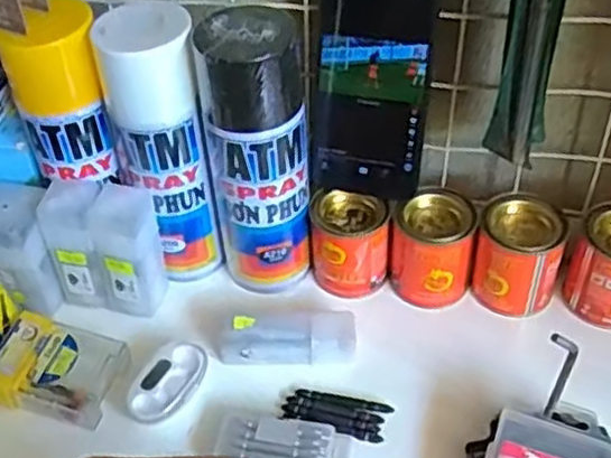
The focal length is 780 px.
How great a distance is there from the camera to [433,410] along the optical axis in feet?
1.610

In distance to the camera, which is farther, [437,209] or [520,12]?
[437,209]

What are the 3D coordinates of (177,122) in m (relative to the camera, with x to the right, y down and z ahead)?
(-0.082, -0.068, 0.491)

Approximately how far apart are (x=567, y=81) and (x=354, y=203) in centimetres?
16.7

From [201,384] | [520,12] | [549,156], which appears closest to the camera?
[520,12]

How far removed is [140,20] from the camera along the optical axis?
470 mm

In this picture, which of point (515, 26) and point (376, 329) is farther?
point (376, 329)

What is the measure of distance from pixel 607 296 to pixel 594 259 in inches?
1.11

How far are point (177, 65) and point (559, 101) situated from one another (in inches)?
10.59

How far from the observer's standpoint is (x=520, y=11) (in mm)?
443

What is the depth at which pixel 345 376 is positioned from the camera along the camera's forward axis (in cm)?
52.0

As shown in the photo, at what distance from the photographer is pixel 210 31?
455 millimetres

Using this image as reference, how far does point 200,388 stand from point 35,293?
0.147 m

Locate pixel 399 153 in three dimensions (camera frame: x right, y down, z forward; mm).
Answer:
(63, -51, 526)

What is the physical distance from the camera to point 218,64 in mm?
441

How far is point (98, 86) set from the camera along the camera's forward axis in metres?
0.490

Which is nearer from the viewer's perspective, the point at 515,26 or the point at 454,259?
the point at 515,26

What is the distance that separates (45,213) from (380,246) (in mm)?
231

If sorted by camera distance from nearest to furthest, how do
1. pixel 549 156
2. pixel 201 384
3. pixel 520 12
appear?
1. pixel 520 12
2. pixel 201 384
3. pixel 549 156

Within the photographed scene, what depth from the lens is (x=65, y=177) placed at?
1.731 feet

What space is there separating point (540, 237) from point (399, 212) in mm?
95

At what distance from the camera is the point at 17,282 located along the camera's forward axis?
540mm

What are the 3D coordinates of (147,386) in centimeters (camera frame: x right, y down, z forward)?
(-10.4, 10.4, 50.5)
